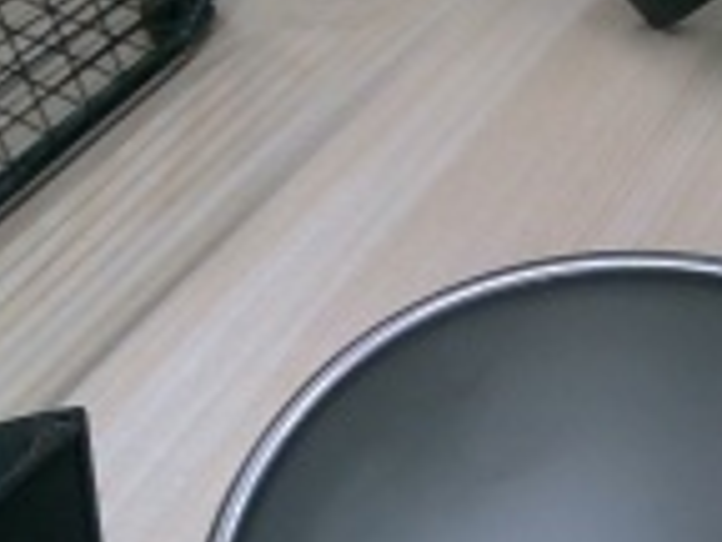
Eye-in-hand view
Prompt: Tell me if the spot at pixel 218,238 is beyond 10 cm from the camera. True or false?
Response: True.

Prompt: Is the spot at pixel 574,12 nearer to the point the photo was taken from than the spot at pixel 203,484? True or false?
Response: False.

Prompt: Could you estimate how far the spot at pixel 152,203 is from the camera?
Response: Approx. 28.3 cm.

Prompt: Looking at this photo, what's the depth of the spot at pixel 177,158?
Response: Approx. 29.3 cm.

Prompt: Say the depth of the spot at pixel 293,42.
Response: Approx. 32.1 cm.

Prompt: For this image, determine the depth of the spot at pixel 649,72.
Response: Approx. 30.1 cm.

